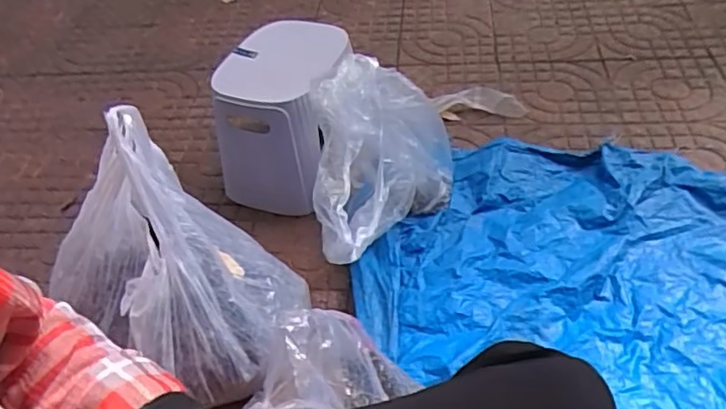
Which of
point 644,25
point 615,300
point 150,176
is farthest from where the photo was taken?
point 644,25

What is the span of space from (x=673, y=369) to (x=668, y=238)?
10.31 inches

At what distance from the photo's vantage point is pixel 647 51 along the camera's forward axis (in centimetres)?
148.0

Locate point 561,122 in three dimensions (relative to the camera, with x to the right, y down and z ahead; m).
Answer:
(0.439, -0.181, 1.317)

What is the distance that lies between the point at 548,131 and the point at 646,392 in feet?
1.997

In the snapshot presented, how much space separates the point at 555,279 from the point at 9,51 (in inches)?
65.52

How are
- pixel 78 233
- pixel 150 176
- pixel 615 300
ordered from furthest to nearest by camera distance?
pixel 615 300, pixel 78 233, pixel 150 176

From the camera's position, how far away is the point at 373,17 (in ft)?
5.675

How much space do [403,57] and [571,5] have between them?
0.509 m

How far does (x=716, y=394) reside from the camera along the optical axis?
2.789ft

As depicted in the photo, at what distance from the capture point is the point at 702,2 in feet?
5.424

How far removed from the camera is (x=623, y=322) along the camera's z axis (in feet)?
3.090

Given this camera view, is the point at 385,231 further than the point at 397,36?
No

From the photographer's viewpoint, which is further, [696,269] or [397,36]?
[397,36]

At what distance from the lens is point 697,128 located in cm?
126.4

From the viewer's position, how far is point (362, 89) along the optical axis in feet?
3.044

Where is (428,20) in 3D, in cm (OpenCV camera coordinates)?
(18.3, -51.6, 166.9)

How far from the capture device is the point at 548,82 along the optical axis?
4.665 ft

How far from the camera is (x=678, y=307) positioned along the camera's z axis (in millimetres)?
961

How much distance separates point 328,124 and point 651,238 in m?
0.601

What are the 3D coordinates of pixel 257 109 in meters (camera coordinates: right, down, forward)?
(-0.182, -0.163, 1.027)

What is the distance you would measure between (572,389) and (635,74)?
1223 mm

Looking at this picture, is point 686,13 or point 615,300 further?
point 686,13
